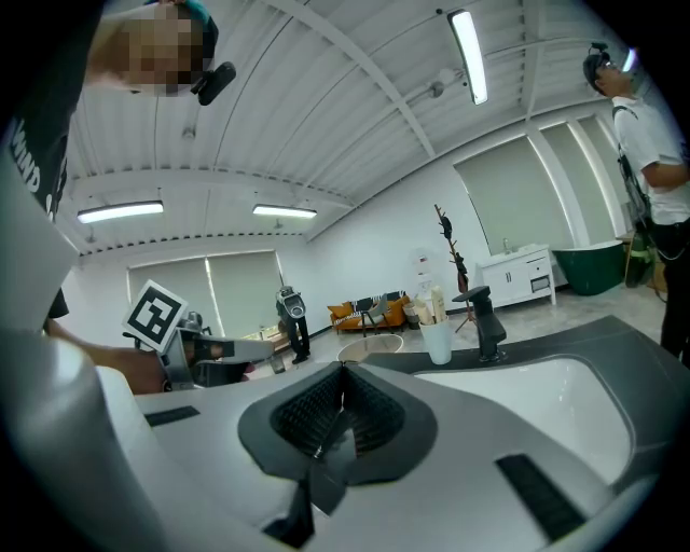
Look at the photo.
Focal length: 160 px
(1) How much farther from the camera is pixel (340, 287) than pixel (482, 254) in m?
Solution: 2.00 m
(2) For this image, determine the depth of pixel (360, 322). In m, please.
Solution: 2.42 m
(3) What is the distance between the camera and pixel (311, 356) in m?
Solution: 2.82 m
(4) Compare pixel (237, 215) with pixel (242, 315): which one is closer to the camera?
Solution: pixel (237, 215)
